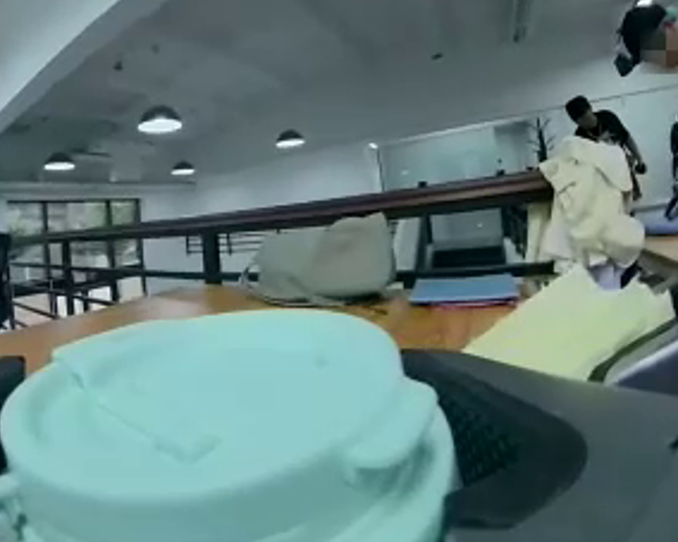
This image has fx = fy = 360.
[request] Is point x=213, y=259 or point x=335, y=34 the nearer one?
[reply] Point x=213, y=259.
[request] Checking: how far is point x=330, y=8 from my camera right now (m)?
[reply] 3.88 m.
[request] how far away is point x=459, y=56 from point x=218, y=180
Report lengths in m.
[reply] 4.62 m.
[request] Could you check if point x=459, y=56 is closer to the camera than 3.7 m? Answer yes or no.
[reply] No.
